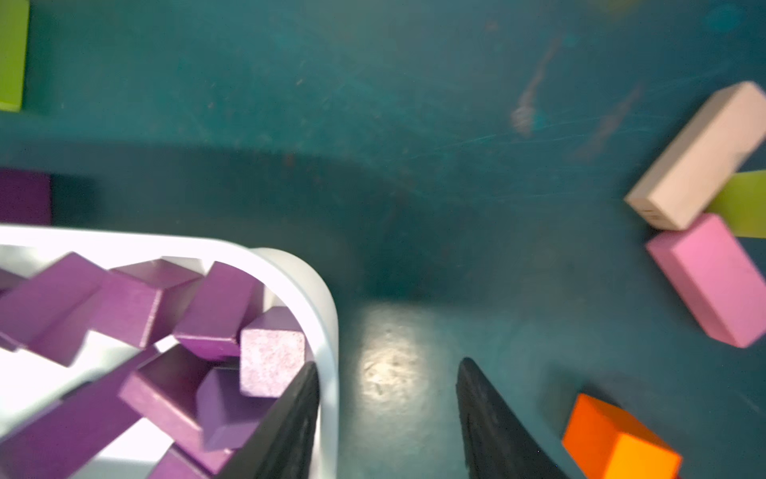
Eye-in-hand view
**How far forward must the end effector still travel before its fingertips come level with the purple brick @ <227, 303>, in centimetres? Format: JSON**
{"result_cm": 3.5}

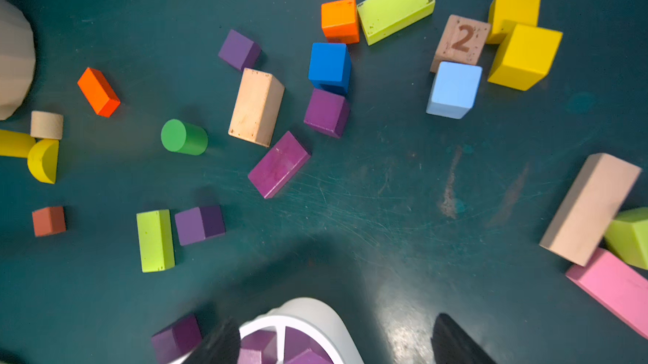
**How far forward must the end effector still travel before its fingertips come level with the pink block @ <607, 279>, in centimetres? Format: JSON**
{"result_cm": 7.0}

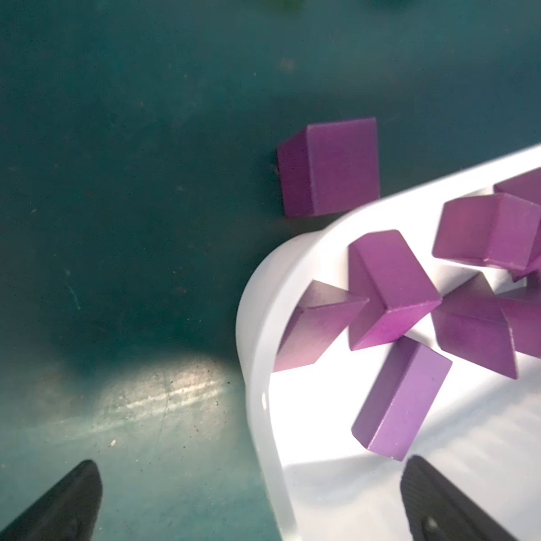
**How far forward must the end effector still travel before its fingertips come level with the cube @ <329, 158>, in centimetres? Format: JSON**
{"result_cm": 5.6}

